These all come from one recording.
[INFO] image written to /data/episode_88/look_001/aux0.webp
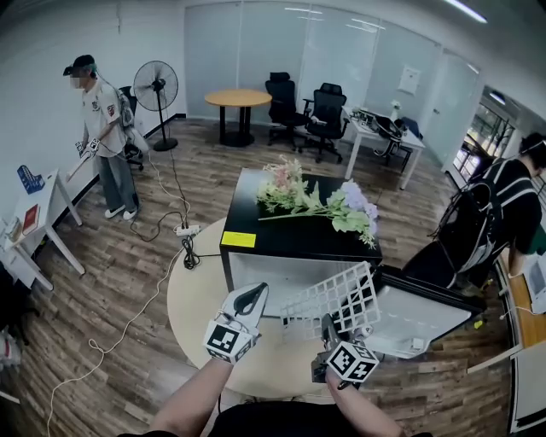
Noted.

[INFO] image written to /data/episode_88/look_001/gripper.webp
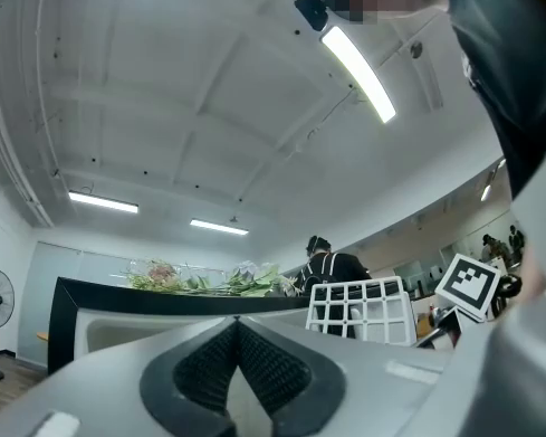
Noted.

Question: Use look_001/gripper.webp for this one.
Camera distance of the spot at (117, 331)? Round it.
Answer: 0.1 m

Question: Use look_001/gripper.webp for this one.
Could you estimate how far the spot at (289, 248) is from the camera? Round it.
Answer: 4.8 m

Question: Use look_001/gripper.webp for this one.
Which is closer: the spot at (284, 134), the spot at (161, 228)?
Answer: the spot at (284, 134)

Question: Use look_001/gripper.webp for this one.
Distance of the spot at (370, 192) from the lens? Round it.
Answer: 4.0 m

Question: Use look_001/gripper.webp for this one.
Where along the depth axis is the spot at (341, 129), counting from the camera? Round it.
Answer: 2.9 m

